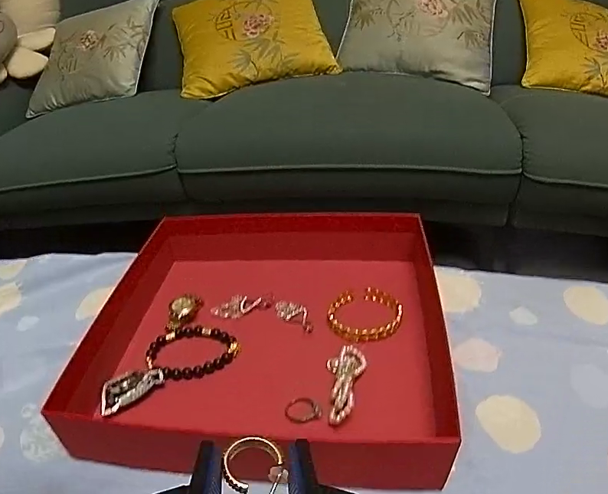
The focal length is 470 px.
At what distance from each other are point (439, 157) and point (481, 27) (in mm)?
541

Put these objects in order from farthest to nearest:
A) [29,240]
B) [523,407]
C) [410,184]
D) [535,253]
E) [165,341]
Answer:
1. [29,240]
2. [535,253]
3. [410,184]
4. [165,341]
5. [523,407]

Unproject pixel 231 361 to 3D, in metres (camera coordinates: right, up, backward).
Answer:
(-0.053, -0.083, -0.336)

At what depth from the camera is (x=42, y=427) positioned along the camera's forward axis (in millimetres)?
285

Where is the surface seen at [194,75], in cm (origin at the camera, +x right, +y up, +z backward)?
(-28.4, 47.6, -120.6)

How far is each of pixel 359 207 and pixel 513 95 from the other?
19.92 inches

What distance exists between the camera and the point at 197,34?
1.23m

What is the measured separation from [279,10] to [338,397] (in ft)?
3.96

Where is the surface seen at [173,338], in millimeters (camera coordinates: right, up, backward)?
(-103, -71, -357)

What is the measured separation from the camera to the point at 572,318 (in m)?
0.35

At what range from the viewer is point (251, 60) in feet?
3.86

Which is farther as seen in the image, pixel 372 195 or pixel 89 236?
pixel 89 236

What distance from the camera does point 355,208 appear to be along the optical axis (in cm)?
96.9

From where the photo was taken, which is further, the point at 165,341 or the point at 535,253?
the point at 535,253

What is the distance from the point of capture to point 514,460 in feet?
0.81

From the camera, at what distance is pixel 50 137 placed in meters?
1.06

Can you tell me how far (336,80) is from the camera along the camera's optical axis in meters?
1.12

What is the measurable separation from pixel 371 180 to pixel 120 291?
0.64 m

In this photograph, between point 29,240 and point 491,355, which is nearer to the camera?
point 491,355

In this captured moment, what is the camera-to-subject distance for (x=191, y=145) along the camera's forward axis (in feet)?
3.15

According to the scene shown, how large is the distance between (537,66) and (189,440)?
1.26 m

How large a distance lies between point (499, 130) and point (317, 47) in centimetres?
56.7

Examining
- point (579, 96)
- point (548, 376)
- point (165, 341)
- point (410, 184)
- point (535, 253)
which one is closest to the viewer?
point (548, 376)
